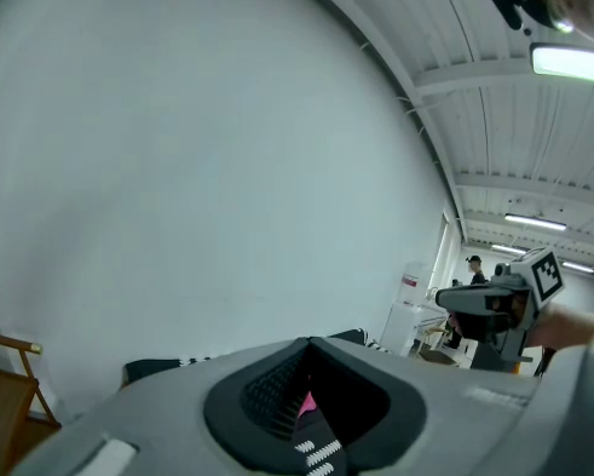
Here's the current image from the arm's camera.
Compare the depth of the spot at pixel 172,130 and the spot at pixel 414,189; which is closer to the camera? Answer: The spot at pixel 172,130
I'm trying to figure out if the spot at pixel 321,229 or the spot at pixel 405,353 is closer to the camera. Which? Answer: The spot at pixel 321,229
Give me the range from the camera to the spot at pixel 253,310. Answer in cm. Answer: 81.8 centimetres
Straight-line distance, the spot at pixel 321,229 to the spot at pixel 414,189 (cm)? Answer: 147.1 centimetres
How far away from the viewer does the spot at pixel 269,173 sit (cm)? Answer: 78.8 centimetres
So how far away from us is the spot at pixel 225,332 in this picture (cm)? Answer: 74.3 centimetres
